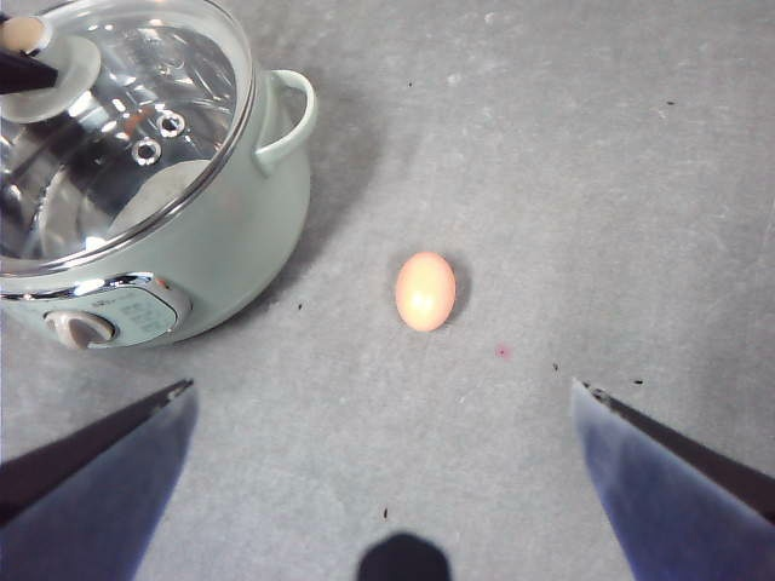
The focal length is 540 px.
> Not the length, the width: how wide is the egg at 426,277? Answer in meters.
~0.042 metres
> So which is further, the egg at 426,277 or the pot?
the egg
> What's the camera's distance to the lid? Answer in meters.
~0.453 metres
